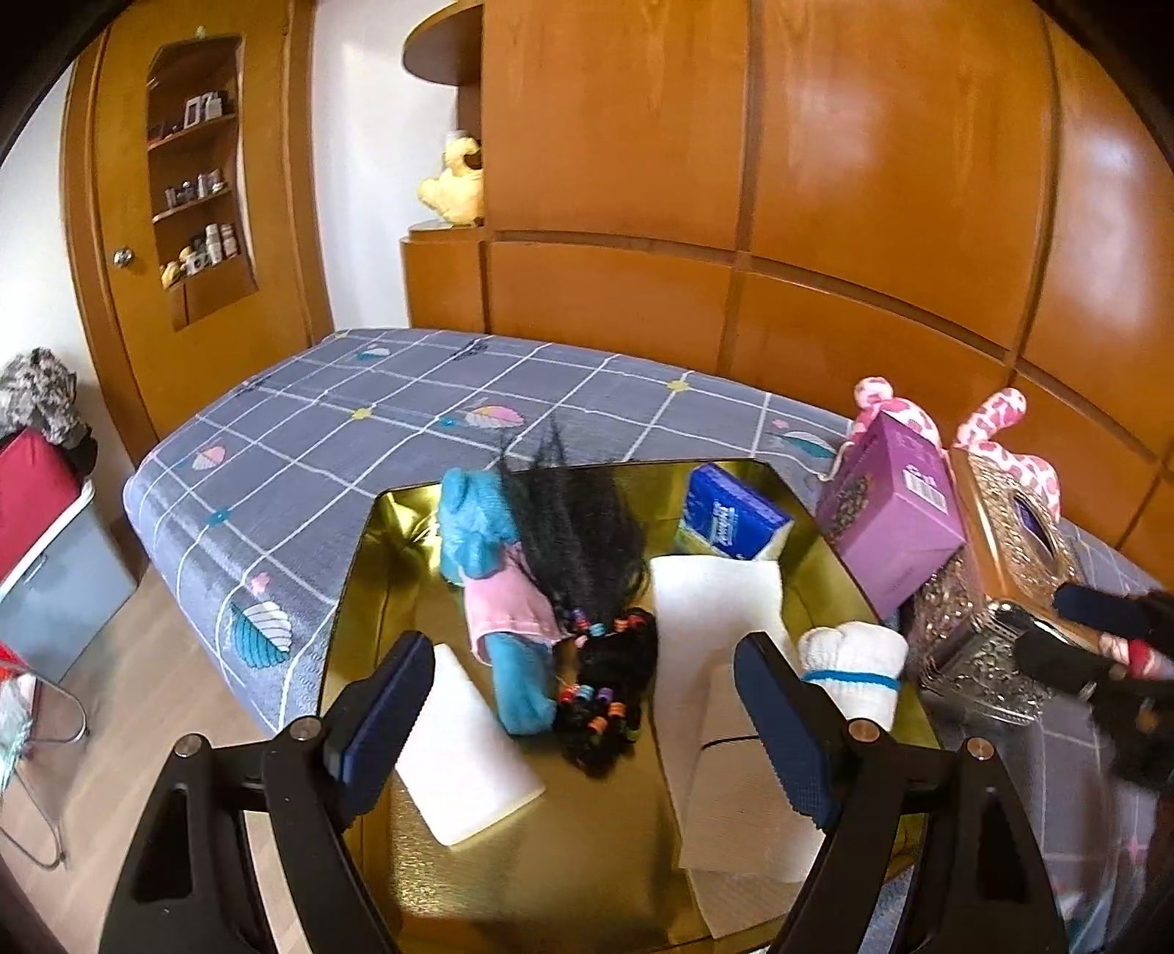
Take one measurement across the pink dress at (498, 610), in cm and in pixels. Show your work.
Physical size: about 3.9 cm
Opposite edges: (468, 626), (539, 591)
Size in pixels = sqrt((539 - 468)^2 + (626 - 591)^2) = 79 px
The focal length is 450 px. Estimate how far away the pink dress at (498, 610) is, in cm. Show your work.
Depth = focal length * physical size / size in pixels = 450 * 3.9 / 79 = 22.2 cm
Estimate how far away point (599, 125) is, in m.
0.427
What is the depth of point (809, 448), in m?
0.422
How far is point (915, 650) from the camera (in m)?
0.211
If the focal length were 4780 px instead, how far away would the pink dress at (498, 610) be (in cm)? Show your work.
Depth = focal length * physical size / size in pixels = 4780 * 3.9 / 79 = 236.0 cm
